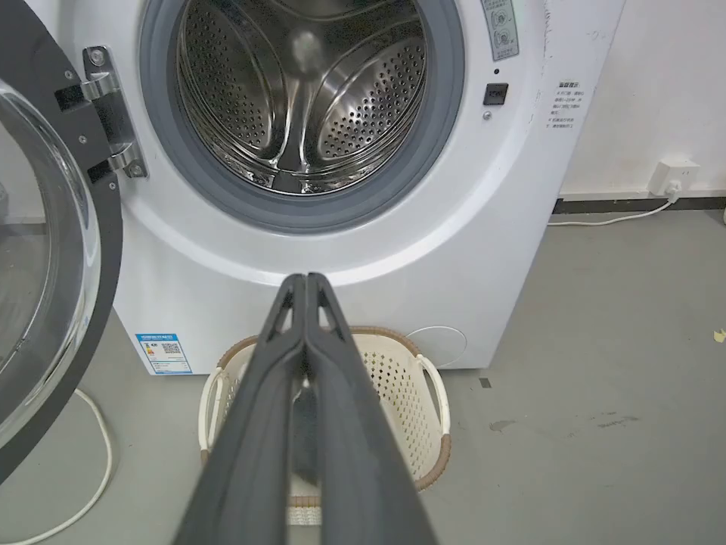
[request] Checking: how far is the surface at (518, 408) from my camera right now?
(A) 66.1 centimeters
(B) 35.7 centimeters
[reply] (A) 66.1 centimeters
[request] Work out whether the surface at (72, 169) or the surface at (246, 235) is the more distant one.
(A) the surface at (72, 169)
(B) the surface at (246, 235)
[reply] (B) the surface at (246, 235)
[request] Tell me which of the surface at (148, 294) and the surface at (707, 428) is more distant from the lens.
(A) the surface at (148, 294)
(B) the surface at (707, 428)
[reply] (B) the surface at (707, 428)
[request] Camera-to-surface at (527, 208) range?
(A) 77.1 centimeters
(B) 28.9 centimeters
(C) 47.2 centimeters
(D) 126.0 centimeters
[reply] (C) 47.2 centimeters
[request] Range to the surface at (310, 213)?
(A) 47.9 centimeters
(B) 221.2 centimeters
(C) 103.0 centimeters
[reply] (A) 47.9 centimeters
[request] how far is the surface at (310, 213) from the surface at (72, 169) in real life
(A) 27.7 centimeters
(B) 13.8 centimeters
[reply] (A) 27.7 centimeters
